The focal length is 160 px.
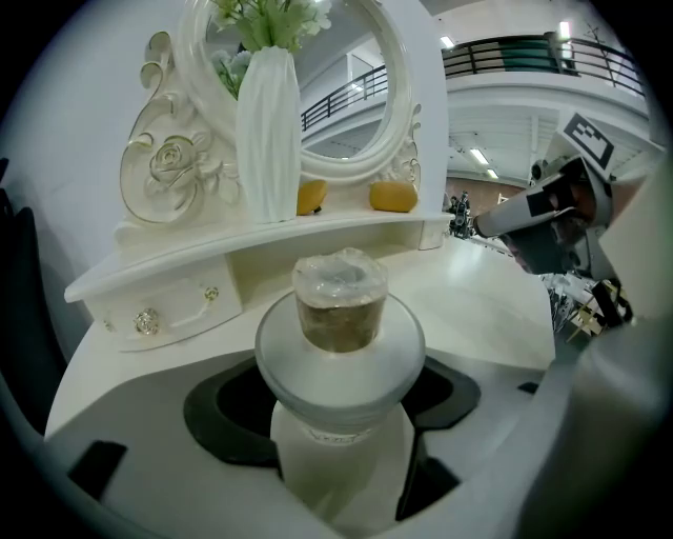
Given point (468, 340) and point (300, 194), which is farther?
point (300, 194)

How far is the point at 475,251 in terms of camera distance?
0.392 m

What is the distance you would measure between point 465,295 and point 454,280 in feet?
0.149

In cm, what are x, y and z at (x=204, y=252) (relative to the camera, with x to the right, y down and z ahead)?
(-10.4, -1.3, 10.3)

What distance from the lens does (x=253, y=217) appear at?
159 mm

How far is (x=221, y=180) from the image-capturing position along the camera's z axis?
0.585 ft

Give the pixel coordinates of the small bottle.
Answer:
[340,316]

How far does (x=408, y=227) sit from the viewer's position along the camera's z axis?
36.1cm

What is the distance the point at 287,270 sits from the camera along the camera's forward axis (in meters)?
0.250

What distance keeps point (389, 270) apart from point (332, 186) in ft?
0.598

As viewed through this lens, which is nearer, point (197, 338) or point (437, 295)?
point (197, 338)

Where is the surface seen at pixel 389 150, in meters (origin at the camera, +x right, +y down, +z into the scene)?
(0.123, -0.279, 0.310)

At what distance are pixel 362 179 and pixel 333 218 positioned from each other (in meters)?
0.169

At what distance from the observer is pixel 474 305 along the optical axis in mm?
175

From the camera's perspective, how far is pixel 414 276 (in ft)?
0.814

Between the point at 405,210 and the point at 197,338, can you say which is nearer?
the point at 197,338

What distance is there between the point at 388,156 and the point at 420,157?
0.194 m

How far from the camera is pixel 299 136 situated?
5.64 inches
